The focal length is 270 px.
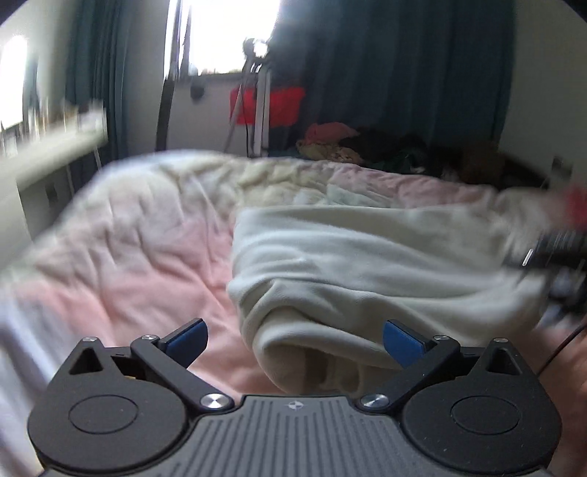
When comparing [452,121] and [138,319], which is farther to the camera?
[452,121]

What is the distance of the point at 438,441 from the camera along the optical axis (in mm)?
43

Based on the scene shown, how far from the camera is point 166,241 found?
33.8cm

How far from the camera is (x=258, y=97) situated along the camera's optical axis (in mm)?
949

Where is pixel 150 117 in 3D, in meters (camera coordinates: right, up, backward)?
(-0.924, 0.888, -1.400)

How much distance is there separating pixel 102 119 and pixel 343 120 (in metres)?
1.46

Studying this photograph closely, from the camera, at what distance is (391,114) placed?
1444 mm

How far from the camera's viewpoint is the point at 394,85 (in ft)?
4.39

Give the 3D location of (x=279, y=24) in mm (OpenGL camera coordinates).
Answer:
(-93, 1274, -1100)

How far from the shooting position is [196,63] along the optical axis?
1.35m

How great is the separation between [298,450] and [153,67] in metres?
1.91

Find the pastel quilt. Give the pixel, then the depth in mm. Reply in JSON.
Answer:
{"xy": [139, 235], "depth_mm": 335}

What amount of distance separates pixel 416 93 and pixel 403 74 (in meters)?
0.15

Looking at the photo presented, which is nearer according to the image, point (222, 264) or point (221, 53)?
point (222, 264)

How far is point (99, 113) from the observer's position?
113.3cm

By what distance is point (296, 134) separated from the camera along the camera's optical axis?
56.89 inches

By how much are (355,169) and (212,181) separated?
0.34 m

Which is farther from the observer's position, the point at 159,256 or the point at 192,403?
the point at 159,256
